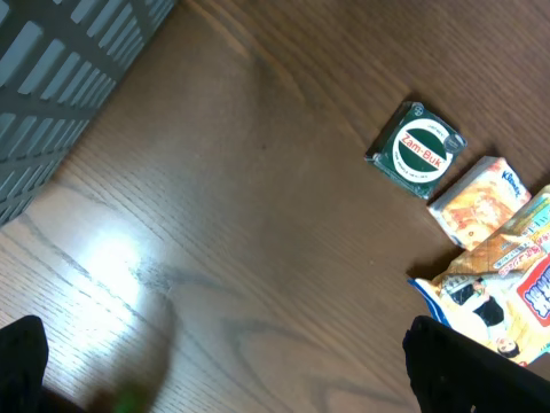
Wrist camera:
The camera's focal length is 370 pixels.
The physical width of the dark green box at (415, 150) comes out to 7 centimetres.
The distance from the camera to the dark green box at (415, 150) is 33 centimetres.
